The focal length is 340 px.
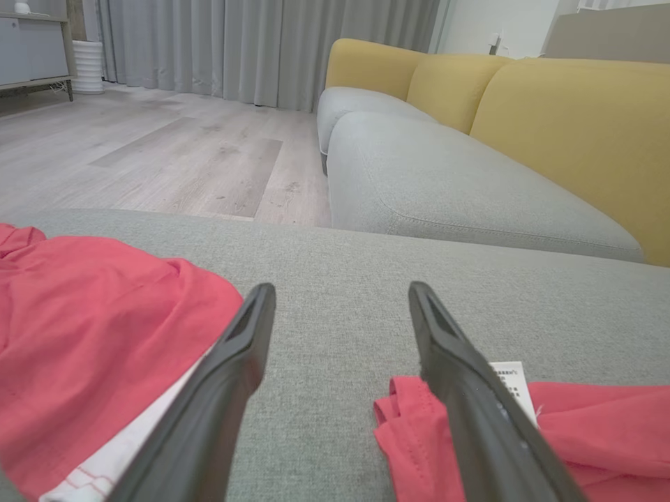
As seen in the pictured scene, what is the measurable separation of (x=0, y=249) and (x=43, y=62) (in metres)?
2.60

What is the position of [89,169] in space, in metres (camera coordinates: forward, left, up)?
(1.367, 0.981, 0.328)

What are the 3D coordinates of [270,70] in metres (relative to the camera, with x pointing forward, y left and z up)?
(3.295, 0.611, 1.717)

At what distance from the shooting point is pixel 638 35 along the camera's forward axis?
1104mm

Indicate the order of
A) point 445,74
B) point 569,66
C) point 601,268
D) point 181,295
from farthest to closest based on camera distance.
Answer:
point 445,74 → point 569,66 → point 601,268 → point 181,295

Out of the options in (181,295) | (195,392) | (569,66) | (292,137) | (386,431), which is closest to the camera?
(195,392)

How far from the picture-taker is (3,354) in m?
0.14

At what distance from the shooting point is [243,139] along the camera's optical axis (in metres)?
2.13

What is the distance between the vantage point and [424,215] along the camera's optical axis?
571 millimetres

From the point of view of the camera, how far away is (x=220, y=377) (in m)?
0.07

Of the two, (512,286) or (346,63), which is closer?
(512,286)

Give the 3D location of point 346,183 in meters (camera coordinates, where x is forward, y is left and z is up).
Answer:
(0.884, -0.030, 0.172)

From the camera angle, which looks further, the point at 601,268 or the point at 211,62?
the point at 211,62

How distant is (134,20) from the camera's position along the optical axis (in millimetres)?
3037

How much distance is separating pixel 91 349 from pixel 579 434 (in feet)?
0.78

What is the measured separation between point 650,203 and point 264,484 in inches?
35.61

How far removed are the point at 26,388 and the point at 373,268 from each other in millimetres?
238

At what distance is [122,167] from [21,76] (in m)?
1.13

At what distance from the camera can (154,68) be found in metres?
3.23

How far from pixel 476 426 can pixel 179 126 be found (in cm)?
247.7

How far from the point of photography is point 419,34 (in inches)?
127.91

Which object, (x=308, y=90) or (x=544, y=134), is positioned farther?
(x=308, y=90)

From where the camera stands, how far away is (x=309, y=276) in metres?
0.28
